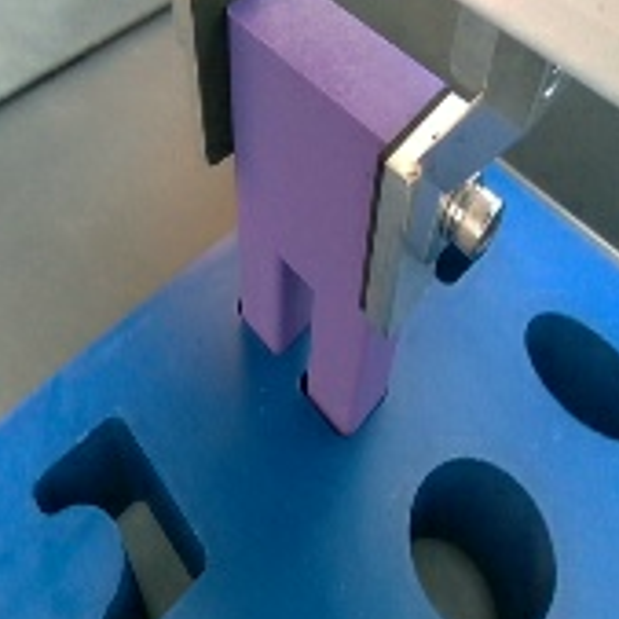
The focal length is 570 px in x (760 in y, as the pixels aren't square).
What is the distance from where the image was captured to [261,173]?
0.15 m

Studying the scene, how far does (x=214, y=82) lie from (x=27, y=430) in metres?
0.10

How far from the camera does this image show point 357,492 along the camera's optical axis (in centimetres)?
17.5

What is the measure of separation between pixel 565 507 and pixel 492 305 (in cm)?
5.9

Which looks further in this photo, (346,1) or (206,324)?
(346,1)

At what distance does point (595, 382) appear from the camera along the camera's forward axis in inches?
8.67

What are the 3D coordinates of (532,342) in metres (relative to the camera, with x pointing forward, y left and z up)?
(0.220, -0.084, -0.009)

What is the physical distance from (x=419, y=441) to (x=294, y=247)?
0.07 metres

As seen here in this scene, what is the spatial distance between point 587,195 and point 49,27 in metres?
0.31

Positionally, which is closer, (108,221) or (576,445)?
(576,445)

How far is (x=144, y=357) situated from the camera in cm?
19.1

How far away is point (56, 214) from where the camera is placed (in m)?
0.28

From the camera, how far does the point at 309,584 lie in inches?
6.32

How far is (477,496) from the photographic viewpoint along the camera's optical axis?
194 millimetres

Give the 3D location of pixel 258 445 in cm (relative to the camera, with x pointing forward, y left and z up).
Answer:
(17.9, 1.6, -3.2)

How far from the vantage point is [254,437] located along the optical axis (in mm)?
180

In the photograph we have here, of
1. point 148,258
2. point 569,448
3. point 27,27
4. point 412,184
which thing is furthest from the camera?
point 27,27

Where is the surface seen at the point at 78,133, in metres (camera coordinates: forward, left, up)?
(0.310, 0.128, 0.073)

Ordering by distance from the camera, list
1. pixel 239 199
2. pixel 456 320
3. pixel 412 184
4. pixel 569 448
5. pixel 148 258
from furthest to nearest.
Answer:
pixel 148 258
pixel 456 320
pixel 569 448
pixel 239 199
pixel 412 184

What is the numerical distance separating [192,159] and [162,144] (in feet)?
0.06

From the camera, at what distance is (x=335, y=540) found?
0.549 feet

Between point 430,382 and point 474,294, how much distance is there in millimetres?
36

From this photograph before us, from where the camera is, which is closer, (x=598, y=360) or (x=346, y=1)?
(x=598, y=360)
